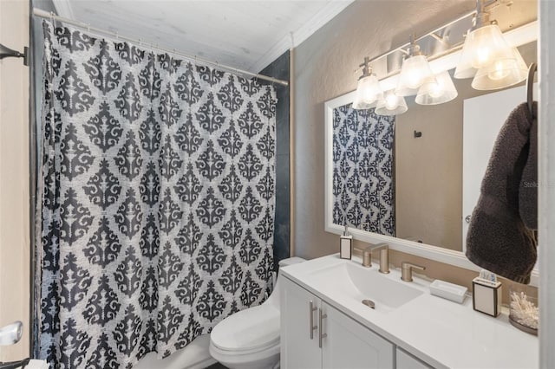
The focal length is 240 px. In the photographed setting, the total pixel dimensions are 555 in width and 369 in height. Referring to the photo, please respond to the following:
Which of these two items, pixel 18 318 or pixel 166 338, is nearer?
pixel 18 318

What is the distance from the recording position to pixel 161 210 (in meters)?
1.48

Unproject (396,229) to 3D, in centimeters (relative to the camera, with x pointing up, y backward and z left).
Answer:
(-23, -125, -62)

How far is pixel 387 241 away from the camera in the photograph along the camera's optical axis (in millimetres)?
1271

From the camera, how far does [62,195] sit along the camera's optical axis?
1.22 meters

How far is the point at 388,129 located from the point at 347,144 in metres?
0.30

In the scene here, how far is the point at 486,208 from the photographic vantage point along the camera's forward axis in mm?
556

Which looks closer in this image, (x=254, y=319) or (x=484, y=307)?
(x=484, y=307)

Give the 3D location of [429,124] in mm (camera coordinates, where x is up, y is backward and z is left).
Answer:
(277, -1112, -698)

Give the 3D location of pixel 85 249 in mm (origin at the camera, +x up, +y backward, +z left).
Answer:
(-339, -1272, 1008)

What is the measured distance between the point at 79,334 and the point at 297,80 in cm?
210

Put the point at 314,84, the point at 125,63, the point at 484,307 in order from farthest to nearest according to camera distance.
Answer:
the point at 314,84 → the point at 125,63 → the point at 484,307

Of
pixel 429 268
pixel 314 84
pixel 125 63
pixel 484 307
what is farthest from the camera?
pixel 314 84

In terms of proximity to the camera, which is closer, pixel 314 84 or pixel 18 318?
pixel 18 318

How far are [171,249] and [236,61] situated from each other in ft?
5.81

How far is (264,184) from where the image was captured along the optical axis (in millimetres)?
1945

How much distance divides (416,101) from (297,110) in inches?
36.9

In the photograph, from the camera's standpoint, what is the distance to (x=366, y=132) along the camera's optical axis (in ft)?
4.69

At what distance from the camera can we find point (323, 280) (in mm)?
1187

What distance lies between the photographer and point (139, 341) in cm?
145

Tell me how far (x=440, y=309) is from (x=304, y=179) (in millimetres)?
1151

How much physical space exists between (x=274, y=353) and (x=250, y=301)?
538 millimetres

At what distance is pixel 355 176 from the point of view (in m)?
1.51
